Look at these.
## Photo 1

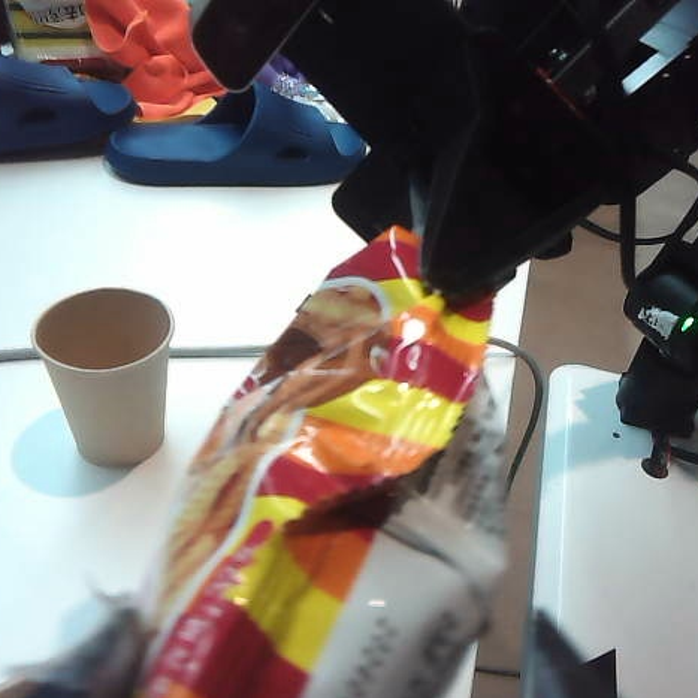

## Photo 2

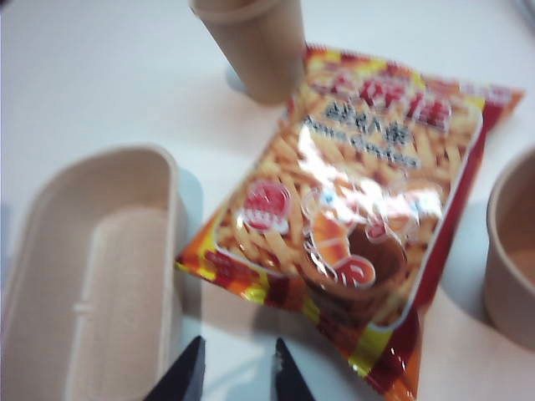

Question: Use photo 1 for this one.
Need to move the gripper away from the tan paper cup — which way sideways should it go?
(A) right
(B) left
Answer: A

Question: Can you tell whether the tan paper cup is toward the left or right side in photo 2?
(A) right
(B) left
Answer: A

